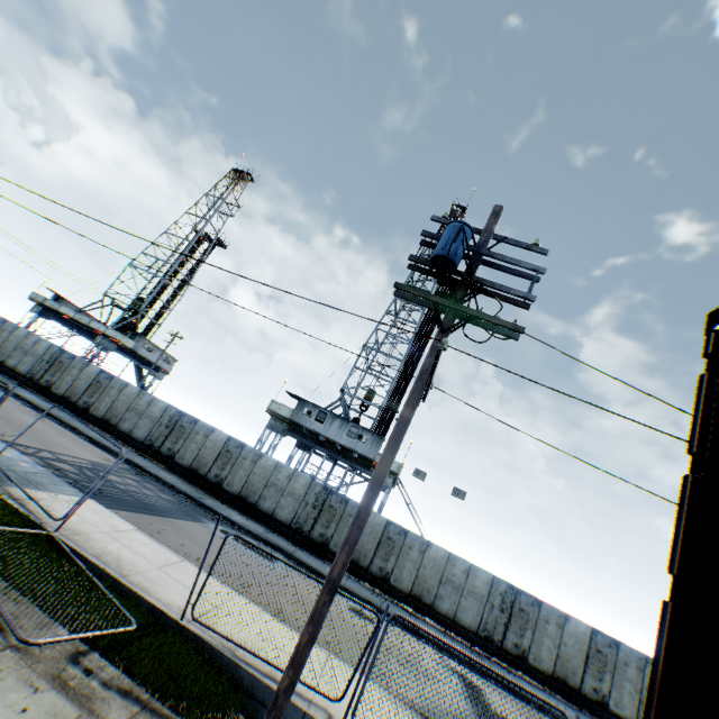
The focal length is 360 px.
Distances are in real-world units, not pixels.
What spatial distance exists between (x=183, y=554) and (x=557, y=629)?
1814cm

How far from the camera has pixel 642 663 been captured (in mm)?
17062

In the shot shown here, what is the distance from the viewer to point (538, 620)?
59.0 feet

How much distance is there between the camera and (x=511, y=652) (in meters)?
17.6

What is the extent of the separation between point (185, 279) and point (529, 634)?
50.0 meters

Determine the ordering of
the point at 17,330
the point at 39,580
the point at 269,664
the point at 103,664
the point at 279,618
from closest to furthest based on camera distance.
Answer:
the point at 103,664, the point at 39,580, the point at 269,664, the point at 279,618, the point at 17,330

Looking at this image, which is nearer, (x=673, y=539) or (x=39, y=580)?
(x=673, y=539)

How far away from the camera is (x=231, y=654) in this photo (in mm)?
7289

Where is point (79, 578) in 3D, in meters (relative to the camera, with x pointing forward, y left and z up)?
(7.00, 5.46, -4.26)

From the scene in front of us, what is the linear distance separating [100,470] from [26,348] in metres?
17.9

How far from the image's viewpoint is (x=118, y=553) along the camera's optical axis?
896cm

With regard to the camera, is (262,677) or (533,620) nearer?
(262,677)

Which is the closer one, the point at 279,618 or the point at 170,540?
the point at 279,618

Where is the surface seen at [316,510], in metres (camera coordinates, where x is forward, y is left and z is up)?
(20.73, 2.49, -8.71)

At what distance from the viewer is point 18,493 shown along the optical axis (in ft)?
30.7

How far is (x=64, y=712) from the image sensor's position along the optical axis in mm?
4434

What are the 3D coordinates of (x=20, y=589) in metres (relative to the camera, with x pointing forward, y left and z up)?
(6.27, 5.90, -4.00)

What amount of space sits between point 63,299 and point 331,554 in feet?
137

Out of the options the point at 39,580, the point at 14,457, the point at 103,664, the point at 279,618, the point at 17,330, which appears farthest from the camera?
the point at 17,330

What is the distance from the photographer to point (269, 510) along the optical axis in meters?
20.9

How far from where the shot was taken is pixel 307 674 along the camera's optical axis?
7.95 meters

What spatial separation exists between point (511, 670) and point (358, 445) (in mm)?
14090

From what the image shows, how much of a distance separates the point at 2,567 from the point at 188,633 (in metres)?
3.54
